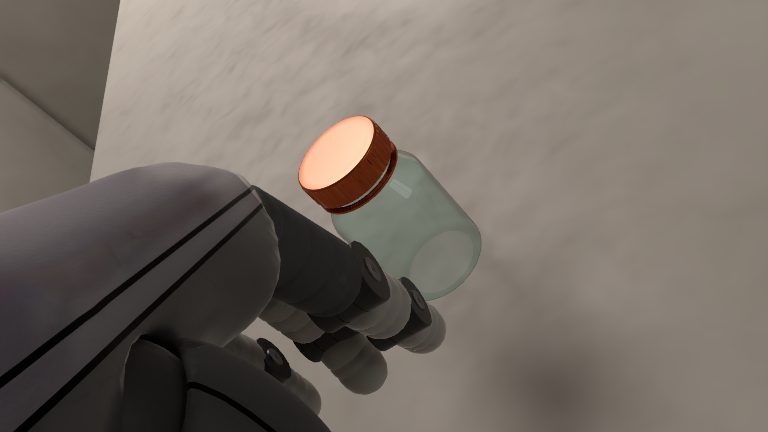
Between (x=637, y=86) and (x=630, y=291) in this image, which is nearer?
(x=630, y=291)

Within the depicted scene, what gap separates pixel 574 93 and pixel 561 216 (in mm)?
91

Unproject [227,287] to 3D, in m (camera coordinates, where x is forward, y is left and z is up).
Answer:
(0.100, 0.021, -0.010)

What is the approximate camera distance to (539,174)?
0.406m

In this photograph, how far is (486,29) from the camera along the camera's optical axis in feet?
1.741

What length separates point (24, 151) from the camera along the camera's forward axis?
2695 millimetres

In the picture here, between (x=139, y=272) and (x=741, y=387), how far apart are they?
255mm

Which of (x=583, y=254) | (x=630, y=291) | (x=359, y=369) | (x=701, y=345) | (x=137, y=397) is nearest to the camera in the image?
(x=137, y=397)

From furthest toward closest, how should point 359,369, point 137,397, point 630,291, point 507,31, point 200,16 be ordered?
point 200,16 > point 507,31 > point 630,291 > point 359,369 > point 137,397

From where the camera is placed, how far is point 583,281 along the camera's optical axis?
345 mm

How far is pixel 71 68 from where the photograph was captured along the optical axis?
292.4cm

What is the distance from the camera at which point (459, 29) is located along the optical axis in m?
0.553

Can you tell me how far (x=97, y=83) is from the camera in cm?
298.2

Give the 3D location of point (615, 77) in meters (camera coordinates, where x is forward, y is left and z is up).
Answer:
(0.417, -0.131, 0.078)

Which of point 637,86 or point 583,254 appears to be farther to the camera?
point 637,86

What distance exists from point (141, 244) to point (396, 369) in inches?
12.10

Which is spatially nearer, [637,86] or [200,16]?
[637,86]

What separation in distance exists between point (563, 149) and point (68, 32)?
2850mm

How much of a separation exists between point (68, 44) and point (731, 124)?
116.00 inches

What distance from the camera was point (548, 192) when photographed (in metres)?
0.394

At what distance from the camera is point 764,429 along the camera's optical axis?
0.259 meters

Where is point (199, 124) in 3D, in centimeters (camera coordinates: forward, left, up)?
(74.9, 18.8, 9.3)

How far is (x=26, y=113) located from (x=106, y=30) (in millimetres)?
450
